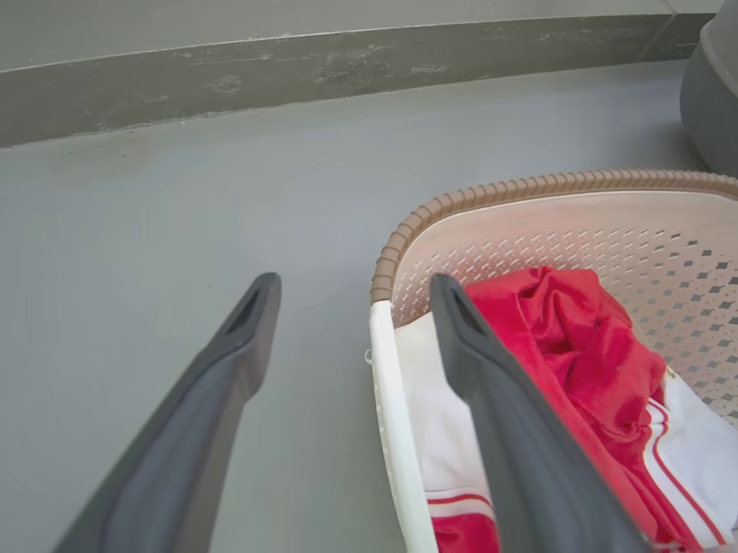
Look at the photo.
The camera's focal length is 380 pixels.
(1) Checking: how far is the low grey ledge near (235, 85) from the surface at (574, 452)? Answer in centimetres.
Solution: 39.4
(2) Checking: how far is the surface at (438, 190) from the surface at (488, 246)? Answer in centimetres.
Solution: 15.1
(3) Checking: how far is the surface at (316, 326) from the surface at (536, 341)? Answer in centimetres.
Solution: 16.1
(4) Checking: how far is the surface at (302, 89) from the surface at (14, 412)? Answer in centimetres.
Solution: 37.0
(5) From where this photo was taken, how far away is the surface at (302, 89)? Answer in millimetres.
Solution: 379
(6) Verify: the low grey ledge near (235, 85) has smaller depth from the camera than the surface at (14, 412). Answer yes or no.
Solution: no
